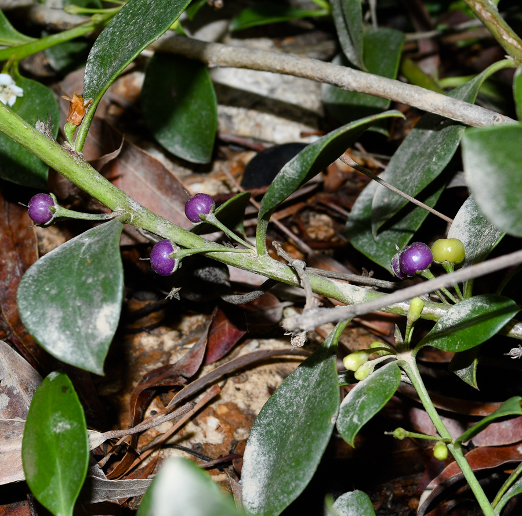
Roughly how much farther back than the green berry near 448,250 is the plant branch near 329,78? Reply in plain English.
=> 0.045 metres behind.
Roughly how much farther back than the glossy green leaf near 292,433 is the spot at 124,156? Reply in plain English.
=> 0.068 metres behind.
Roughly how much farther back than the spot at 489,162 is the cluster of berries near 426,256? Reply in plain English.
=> 0.040 metres behind.
